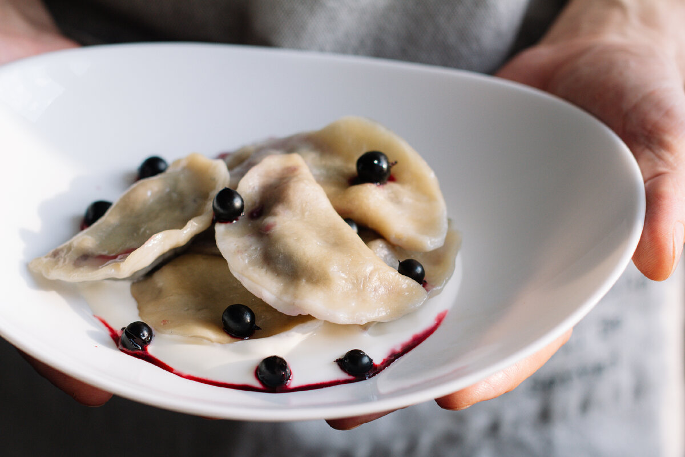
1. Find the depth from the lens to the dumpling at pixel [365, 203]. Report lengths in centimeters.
25.1 cm.
